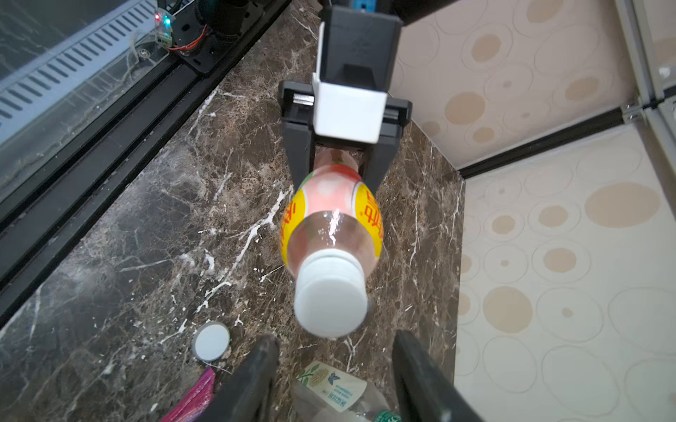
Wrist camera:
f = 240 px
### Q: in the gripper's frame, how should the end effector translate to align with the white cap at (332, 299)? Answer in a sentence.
0.3 centimeters to the left and 1.6 centimeters up should do it.

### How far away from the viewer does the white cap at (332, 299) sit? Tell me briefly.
9.4 centimeters, roughly.

